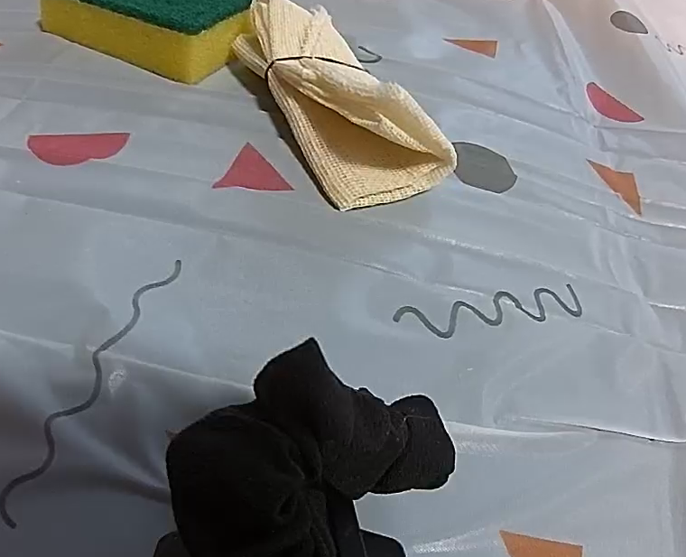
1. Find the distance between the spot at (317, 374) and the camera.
Around 8.9 centimetres.
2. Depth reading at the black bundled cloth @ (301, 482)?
Around 8.1 centimetres.
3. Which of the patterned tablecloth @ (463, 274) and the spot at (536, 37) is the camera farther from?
The spot at (536, 37).
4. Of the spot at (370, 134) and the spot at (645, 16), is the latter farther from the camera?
Yep.
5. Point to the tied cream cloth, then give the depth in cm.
(346, 101), 17.4 centimetres
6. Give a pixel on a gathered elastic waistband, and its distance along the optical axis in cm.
This photo doesn't show any gathered elastic waistband.
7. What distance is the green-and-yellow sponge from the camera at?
Around 20.3 centimetres.
